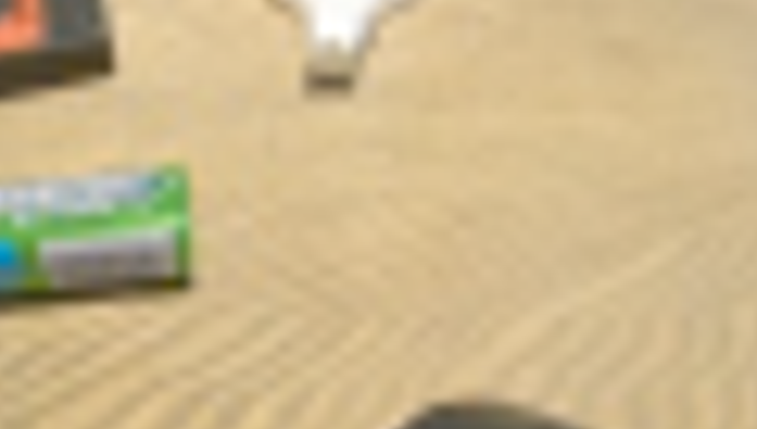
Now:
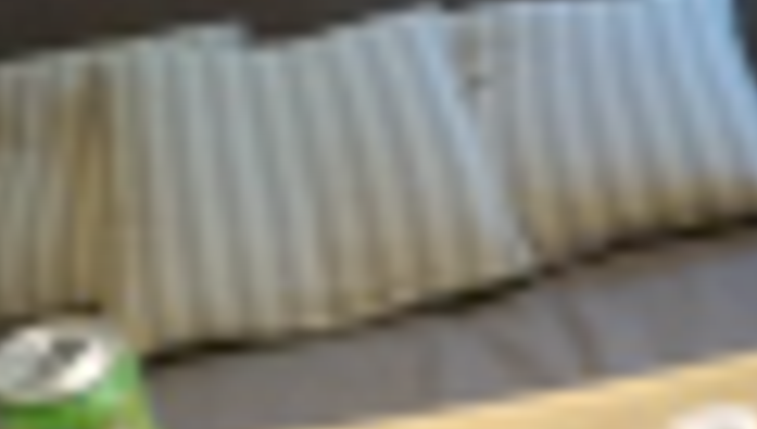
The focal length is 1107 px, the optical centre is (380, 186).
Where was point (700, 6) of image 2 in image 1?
out of view
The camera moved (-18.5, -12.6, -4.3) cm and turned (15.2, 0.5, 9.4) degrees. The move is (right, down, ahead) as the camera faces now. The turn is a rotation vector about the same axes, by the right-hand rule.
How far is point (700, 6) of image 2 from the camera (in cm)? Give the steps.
Match in image 1: out of view, so can't triangulate
Depth ≈ 133.8 cm
